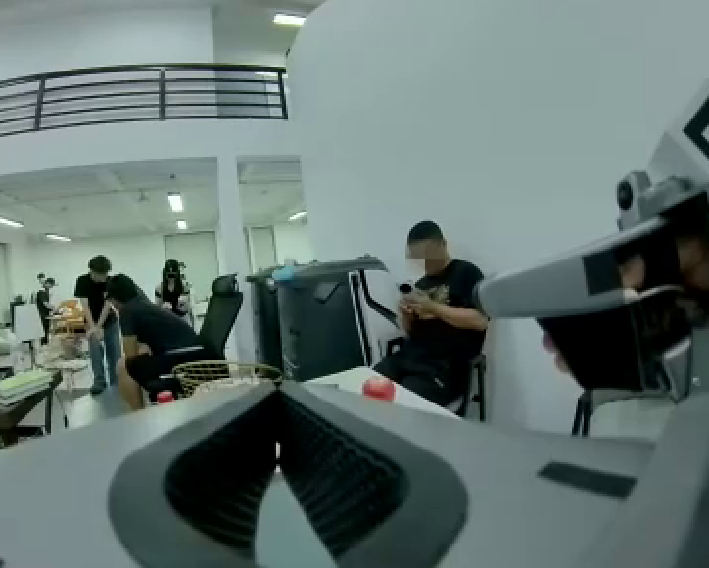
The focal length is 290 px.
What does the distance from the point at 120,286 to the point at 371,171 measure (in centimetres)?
195.2

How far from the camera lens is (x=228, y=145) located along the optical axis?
2.773 meters

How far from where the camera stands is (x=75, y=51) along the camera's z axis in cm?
185.5

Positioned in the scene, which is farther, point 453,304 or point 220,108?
point 220,108

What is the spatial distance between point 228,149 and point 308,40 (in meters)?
1.509

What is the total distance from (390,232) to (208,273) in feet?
17.035

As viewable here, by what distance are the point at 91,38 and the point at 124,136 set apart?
5.784 ft

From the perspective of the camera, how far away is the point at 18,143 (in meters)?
1.594

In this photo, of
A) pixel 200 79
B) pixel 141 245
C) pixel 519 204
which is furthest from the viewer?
pixel 141 245

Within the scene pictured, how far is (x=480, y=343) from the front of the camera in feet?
4.633

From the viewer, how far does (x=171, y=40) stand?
249.4 centimetres

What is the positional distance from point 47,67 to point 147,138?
1.860 meters

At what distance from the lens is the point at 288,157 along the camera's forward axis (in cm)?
315.3

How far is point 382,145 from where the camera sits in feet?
6.503

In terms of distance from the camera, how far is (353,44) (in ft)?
6.425

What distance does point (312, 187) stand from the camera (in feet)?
9.803

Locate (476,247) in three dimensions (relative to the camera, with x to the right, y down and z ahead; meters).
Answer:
(0.634, -0.173, 1.541)

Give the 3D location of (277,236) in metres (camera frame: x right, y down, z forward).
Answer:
(-1.696, -1.057, 6.356)

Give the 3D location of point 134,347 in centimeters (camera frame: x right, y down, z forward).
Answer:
(-133.9, 45.4, 152.2)

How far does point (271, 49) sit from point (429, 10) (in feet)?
15.232

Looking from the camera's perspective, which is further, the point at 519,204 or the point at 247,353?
the point at 247,353

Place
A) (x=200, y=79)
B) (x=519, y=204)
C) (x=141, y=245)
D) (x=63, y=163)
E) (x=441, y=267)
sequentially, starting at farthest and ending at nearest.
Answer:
(x=141, y=245)
(x=200, y=79)
(x=63, y=163)
(x=441, y=267)
(x=519, y=204)

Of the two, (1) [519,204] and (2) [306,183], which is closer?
(1) [519,204]
